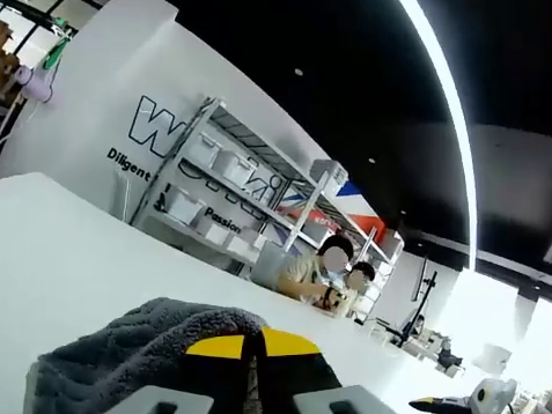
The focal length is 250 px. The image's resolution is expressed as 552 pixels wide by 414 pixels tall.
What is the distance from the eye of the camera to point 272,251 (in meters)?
2.040

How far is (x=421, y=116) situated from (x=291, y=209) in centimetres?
205.5

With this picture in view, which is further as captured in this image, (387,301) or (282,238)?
(387,301)

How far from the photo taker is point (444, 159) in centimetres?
252.8

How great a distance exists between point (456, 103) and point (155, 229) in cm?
314.7

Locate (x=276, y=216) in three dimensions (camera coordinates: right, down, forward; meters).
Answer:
(-0.001, 0.102, 2.563)

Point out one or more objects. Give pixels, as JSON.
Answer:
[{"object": "grey towel", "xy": [119, 372]}]

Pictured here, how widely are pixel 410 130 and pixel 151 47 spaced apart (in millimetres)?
3191

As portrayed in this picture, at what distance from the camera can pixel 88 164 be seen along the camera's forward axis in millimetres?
1971

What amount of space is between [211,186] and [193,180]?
8.48 inches

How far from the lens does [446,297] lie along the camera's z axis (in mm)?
4211

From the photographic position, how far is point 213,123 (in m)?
2.587

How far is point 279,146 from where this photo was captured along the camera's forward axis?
10.578ft

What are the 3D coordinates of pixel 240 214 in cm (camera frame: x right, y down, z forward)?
(-43.5, 9.0, 294.8)

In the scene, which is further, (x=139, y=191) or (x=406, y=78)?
(x=139, y=191)

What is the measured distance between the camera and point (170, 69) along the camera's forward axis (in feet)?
7.614

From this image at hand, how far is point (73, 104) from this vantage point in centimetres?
172.9

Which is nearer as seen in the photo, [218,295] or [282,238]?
[218,295]
